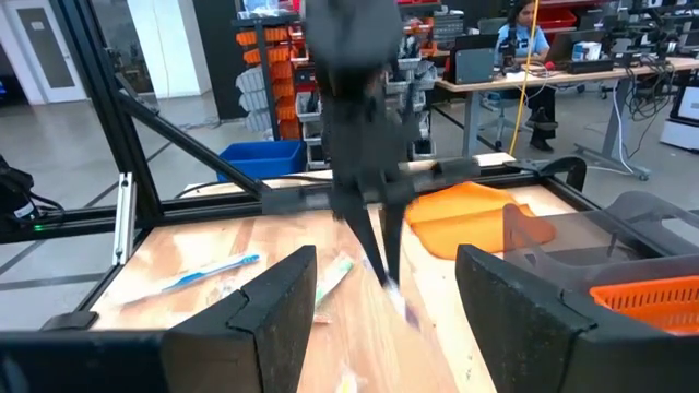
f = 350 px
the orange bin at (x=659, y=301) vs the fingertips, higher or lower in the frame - Lower.
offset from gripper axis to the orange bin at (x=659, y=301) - 289mm right / 159mm down.
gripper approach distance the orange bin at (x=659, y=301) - 188mm.
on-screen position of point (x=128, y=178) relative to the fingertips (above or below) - Above.
